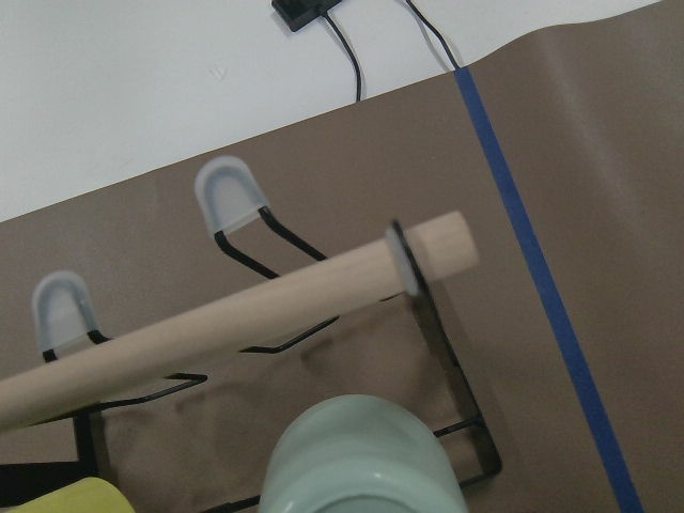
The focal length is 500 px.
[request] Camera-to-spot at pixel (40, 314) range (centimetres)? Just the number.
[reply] 15.4
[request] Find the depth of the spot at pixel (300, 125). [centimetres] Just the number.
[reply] 34.8
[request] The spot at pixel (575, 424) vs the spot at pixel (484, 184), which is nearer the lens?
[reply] spot at pixel (575, 424)
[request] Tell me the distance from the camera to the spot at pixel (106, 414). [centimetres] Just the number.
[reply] 31.2
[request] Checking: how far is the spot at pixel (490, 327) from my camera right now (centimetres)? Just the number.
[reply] 27.5
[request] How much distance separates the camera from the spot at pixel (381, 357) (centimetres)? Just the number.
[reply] 28.6
